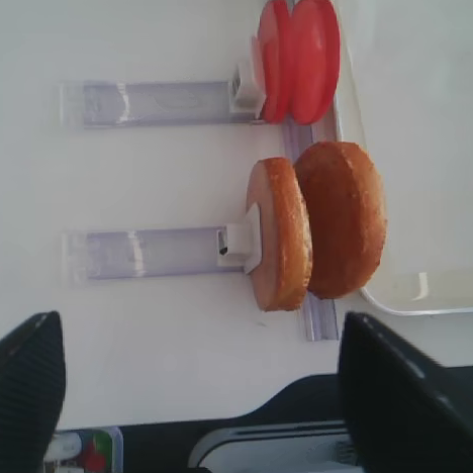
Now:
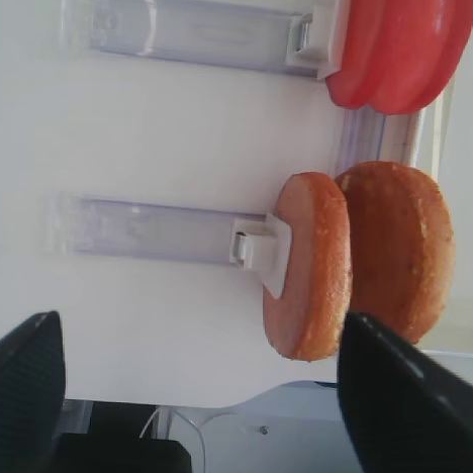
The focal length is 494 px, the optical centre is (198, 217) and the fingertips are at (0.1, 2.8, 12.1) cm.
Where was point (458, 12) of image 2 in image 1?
[328, 31]
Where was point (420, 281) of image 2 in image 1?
[360, 200]
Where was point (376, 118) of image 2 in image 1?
[307, 138]
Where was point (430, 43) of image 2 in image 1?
[318, 58]
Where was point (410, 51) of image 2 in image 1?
[309, 70]
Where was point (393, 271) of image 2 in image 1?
[339, 208]
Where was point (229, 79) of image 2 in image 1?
[191, 131]
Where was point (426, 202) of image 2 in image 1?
[347, 150]
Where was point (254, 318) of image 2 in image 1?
[250, 314]
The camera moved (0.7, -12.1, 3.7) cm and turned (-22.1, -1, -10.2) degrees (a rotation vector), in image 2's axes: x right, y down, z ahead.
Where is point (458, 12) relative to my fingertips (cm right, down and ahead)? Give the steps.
Same point in image 1: (328, 31)
Lens distortion: small
Without the rotation = (328, 31) rotated by (22.1, 1, 10.2) degrees = (432, -202)
Parallax in y = -202 − 12 = -214 px
Pixels from centre = -202 − 217 = -419 px
Depth = (focal length × move down − pixels from centre × move ahead) / parallax = (494 × (-12.1) − (-419) × 3.7) / (-214) = (-5977.4 − (-1550.3)) / (-214) = -4427.1 / (-214) = 20.7 cm
Right of the camera = (x − centre x) × depth / focal length = (458 − 198) × 20.7 / 494 = 10.9 cm
Down from the camera = (y − centre y) × depth / focal length = (12 − 217) × 20.7 / 494 = -8.6 cm
Offset = (right, down, depth) − fingertips = (10.9, -8.6, 20.7) − (0.1, 2.8, 12.1) = (10.8, -11.4, 8.6) cm
Between the fingers? no
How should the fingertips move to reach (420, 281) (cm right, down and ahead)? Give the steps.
Same point in image 1: (360, 200)
Lens distortion: small
Without the rotation = (360, 200) rotated by (22.1, 1, 10.2) degrees = (402, 31)
Parallax in y = 31 − 281 = -250 px
Pixels from centre = 31 − 217 = -186 px
Depth = (focal length × move down − pixels from centre × move ahead) / parallax = (494 × (-12.1) − (-186) × 3.7) / (-250) = (-5977.4 − (-688.2)) / (-250) = -5289.2 / (-250) = 21.2 cm
Right of the camera = (x − centre x) × depth / focal length = (420 − 198) × 21.2 / 494 = 9.5 cm
Down from the camera = (y − centre y) × depth / focal length = (281 − 217) × 21.2 / 494 = 2.7 cm
Offset = (right, down, depth) − fingertips = (9.5, 2.7, 21.2) − (0.1, 2.8, 12.1) = (9.4, -0.1, 9.1) cm
Between the fingers? no
